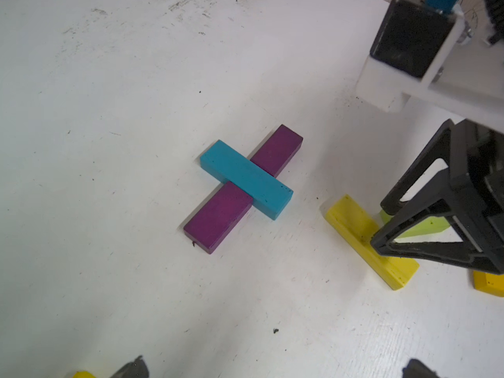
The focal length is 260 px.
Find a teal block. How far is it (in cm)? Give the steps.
Location: (222, 161)
Edge pixels: (206, 150), (285, 206)
Size in pixels = sqrt((285 - 206)^2 + (206 - 150)^2) = 97 px
True size: about 9.1 cm
Distance = focal length * true size / size in pixels = 260 * 9.1 / 97 = 24.4 cm
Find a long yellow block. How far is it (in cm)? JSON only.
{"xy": [349, 219], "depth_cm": 24.3}
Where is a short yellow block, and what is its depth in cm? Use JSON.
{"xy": [495, 284], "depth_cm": 23.7}
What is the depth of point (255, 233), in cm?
23.9
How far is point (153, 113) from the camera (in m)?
0.28
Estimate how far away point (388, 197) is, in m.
0.23
